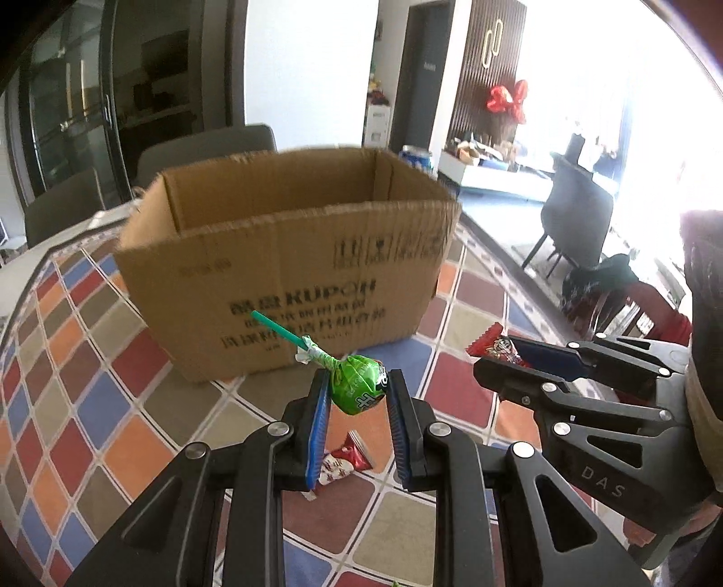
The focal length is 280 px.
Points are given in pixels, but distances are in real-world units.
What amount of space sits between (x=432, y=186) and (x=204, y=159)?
1.962 ft

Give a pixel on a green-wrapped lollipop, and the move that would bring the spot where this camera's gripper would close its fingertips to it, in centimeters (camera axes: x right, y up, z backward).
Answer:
(359, 388), offset (0.1, 0.4, 2.8)

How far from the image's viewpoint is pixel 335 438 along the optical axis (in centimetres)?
20.7

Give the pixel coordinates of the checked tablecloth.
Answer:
(91, 406)

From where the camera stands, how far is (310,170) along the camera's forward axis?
9.99 inches

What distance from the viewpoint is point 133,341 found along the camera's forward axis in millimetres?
238

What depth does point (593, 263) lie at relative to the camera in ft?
3.140

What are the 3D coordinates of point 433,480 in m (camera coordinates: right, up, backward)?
(0.021, -0.048, -0.064)

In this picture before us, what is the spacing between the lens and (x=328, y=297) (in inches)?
7.54

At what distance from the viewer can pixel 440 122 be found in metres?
2.112

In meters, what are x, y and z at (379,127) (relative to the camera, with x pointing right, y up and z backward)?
(0.272, 2.277, -2.978)

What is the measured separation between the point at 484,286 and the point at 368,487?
0.291 meters

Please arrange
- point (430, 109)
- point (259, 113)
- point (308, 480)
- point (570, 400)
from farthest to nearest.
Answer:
point (430, 109), point (259, 113), point (570, 400), point (308, 480)

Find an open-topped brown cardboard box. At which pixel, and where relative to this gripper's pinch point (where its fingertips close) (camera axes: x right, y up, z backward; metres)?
(289,267), offset (-0.041, 0.059, -0.030)

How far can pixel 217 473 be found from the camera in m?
0.062

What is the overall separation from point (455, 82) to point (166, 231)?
8.647 ft

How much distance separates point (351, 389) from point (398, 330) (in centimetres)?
16.0

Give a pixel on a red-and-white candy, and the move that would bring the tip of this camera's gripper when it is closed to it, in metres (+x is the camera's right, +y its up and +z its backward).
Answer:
[341,463], offset (-0.012, -0.077, -0.046)

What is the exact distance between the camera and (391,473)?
190 mm

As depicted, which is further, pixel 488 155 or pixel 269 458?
pixel 488 155

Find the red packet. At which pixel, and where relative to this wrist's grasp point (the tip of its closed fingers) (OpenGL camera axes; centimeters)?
(495, 345), offset (8.0, 1.2, -1.8)

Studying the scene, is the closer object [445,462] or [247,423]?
[445,462]
